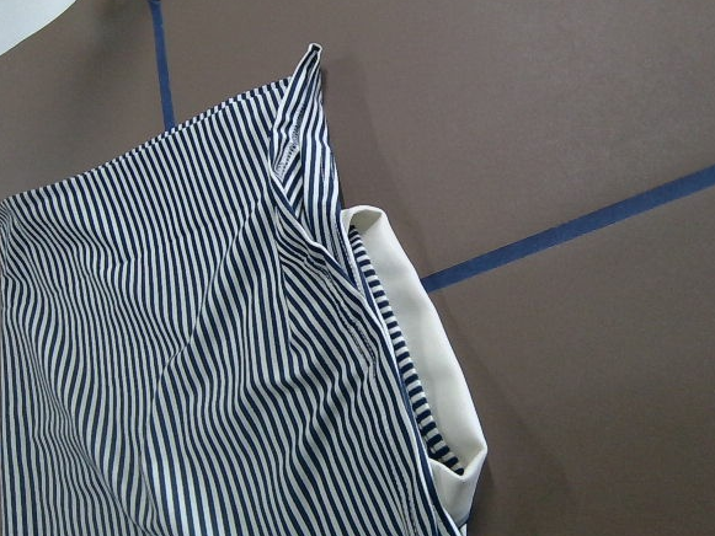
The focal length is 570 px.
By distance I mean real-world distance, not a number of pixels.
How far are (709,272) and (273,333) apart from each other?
237 millimetres

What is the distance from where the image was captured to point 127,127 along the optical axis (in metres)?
0.477

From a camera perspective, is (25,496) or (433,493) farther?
(25,496)

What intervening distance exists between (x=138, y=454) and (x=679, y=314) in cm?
31.9

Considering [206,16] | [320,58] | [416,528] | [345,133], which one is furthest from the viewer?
[206,16]

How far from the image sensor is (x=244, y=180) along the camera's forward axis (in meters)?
0.396

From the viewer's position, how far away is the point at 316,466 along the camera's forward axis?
310 mm

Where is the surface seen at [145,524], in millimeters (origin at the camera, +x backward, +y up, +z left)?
(-334, -150, 124)

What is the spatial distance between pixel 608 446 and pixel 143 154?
0.371m

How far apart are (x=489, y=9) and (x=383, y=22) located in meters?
0.074

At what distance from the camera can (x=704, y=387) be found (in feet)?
0.828

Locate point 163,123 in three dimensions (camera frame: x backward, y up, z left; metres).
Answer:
(-0.460, 0.116, 0.155)

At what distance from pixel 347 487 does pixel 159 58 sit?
38.3cm

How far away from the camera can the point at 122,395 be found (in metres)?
0.389

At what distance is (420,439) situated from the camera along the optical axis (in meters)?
0.281

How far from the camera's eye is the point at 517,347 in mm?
293

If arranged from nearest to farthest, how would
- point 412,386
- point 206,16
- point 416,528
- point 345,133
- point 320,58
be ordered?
1. point 416,528
2. point 412,386
3. point 345,133
4. point 320,58
5. point 206,16

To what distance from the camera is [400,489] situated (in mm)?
277

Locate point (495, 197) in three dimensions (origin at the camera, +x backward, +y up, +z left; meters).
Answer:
(-0.323, 0.040, -0.078)

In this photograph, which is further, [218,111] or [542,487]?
[218,111]

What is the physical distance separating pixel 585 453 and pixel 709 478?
5.1 cm

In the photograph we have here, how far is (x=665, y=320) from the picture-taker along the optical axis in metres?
0.267

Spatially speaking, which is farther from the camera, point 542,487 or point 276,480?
point 276,480
